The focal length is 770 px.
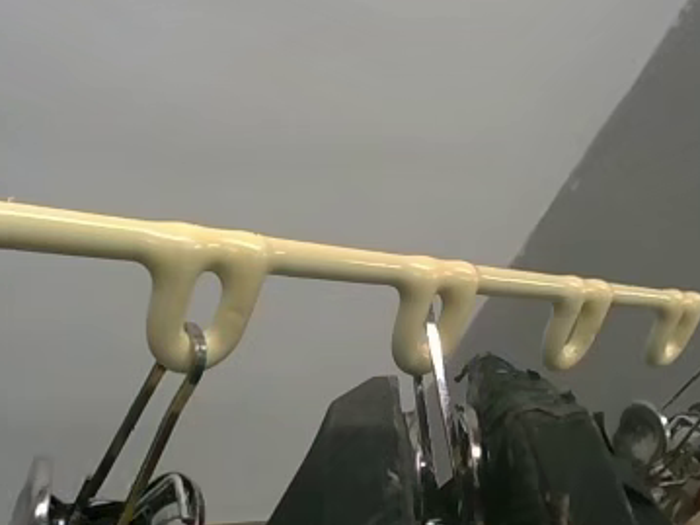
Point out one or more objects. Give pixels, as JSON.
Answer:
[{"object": "clip", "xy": [441, 451]}]

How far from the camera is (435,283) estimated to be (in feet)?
0.36

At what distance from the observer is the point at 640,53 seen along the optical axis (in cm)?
103.3

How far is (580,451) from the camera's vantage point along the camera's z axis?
0.244ft

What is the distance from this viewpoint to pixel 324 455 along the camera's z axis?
76 millimetres

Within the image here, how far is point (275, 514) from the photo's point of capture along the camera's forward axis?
7.0 cm

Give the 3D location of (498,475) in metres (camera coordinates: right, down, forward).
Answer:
(0.016, 0.022, 0.079)

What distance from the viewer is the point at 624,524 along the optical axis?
0.212 ft

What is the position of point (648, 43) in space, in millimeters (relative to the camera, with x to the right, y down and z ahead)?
(396, -290, 1030)

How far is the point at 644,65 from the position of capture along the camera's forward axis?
1.01 m

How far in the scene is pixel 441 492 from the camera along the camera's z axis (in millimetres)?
89

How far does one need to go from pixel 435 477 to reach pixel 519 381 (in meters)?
0.02
